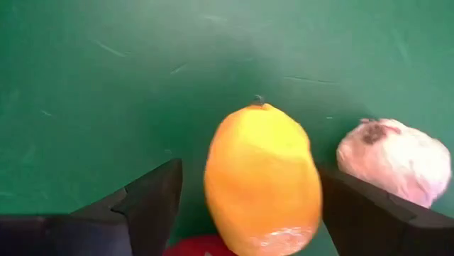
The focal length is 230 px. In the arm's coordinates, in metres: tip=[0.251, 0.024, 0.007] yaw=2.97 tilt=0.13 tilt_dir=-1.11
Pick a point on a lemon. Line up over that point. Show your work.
Lemon: at (262, 181)
Spot straight below the gripper: (250, 169)
Error right in the image ≈ 0.004 m
Error up in the image ≈ 0.008 m (as if seen from straight overhead; perspective puts the point's pixel below the landing spot)
Image right, in the arm's axes = (cos(yaw), sin(yaw)) = (cos(2.97), sin(2.97)) = (-0.985, 0.171)
Image up, in the arm's axes = (-sin(yaw), cos(yaw)) = (-0.171, -0.985)
Move = error right · image right + error up · image up = 0.004 · (-0.985, 0.171) + 0.008 · (-0.171, -0.985) = (-0.005, -0.007) m
Target = tip + move = (0.251, 0.024) + (-0.005, -0.007) = (0.246, 0.017) m
Length of the move = √((-0.005)² + (-0.007)²) = 0.009 m
Already lined up (within 0.02 m)? 0.009 < 0.02, so yes
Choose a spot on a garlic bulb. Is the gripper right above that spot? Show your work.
Garlic bulb: at (394, 160)
Spot straight below the gripper: (250, 169)
Error right in the image ≈ 0.054 m
Error up in the image ≈ 0.013 m
Image right, in the arm's axes = (cos(yaw), sin(yaw)) = (cos(2.97), sin(2.97)) = (-0.985, 0.171)
Image up, in the arm's axes = (-sin(yaw), cos(yaw)) = (-0.171, -0.985)
Move = error right · image right + error up · image up = 0.054 · (-0.985, 0.171) + 0.013 · (-0.171, -0.985) = (-0.055, -0.004) m
Target = tip + move = (0.251, 0.024) + (-0.055, -0.004) = (0.196, 0.020) m
Length of the move = √((-0.055)² + (-0.004)²) = 0.055 m
Lined up (within 0.02 m)? 0.055 ≥ 0.02, so no
